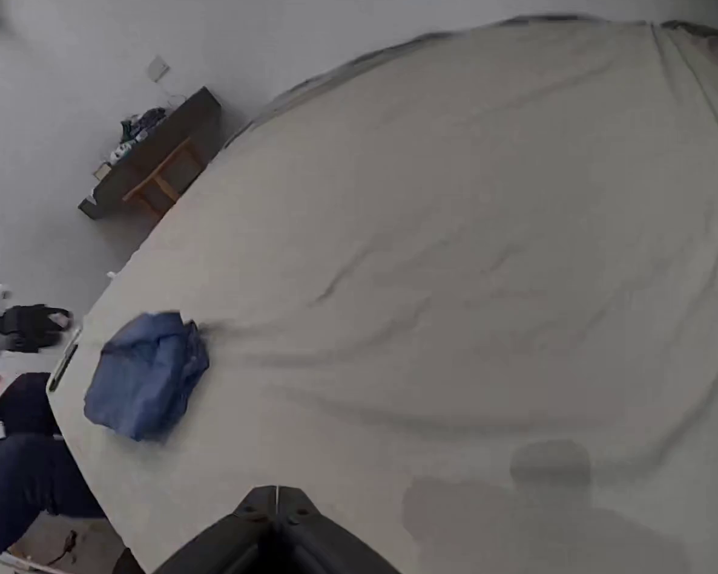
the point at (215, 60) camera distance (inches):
52.3
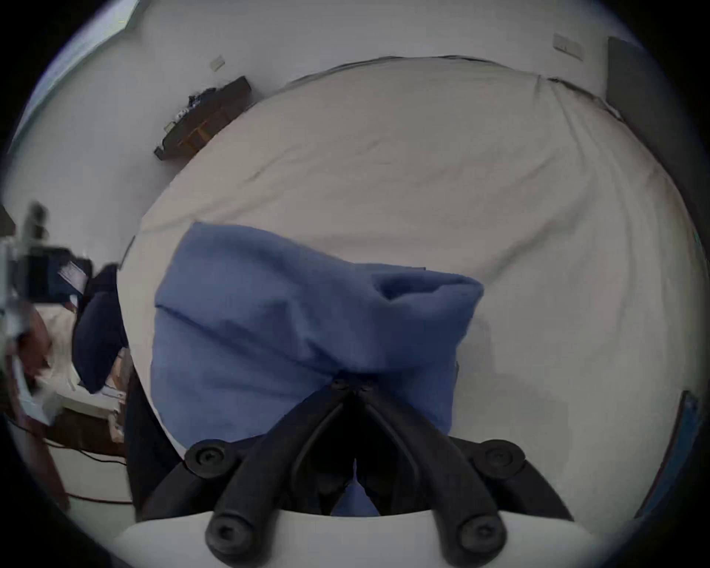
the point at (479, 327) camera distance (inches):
4.1
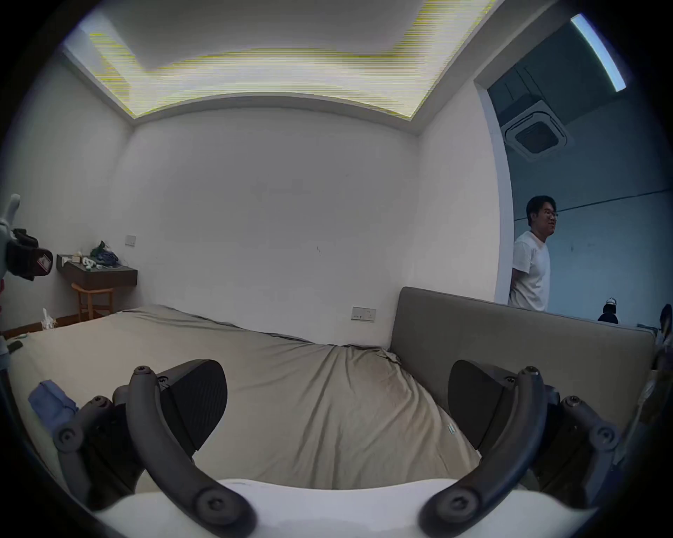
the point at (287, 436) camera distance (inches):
18.4
